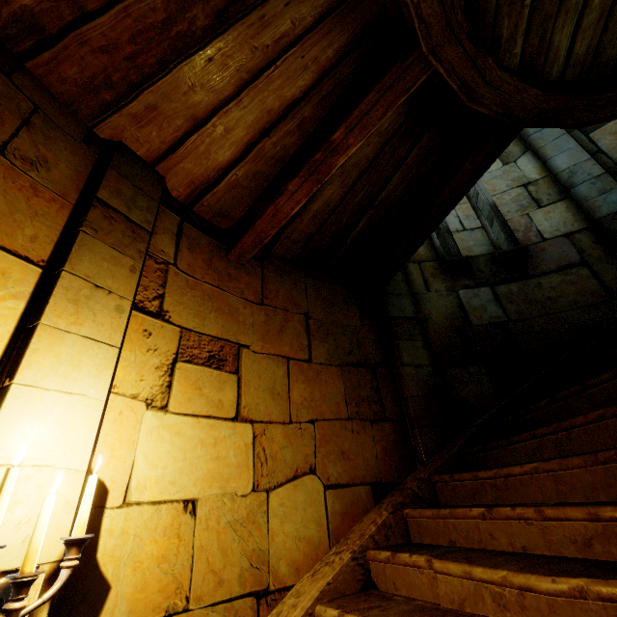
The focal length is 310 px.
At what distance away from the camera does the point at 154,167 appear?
9.79ft

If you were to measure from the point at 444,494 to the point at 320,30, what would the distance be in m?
3.88

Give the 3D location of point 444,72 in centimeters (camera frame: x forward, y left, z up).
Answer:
(210, -93, 161)

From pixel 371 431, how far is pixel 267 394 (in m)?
1.27

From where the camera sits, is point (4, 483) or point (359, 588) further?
point (359, 588)

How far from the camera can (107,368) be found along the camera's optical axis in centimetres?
197

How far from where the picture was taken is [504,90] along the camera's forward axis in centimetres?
222

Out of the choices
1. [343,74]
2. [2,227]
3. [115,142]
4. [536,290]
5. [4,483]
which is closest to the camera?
[4,483]

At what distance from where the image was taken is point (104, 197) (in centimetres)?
240

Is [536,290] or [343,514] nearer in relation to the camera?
[343,514]

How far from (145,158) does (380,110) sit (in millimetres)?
2162

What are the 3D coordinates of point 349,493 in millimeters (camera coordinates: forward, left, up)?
(2979, -396, -1782)

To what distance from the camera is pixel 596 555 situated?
146 cm

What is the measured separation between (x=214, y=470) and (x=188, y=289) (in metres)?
1.60

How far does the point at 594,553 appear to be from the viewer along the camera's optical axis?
4.81ft

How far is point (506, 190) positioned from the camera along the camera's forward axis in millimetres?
5586

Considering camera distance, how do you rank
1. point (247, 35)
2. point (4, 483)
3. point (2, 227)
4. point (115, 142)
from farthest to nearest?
point (115, 142), point (247, 35), point (2, 227), point (4, 483)

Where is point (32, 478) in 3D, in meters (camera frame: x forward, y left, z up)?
(1.49, 1.34, -0.82)

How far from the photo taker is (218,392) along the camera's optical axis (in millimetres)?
2719

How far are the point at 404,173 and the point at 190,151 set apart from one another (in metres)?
2.15

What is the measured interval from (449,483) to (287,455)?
1.46 metres

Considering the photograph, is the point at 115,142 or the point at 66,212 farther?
the point at 115,142

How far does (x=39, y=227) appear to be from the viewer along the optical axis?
2023mm
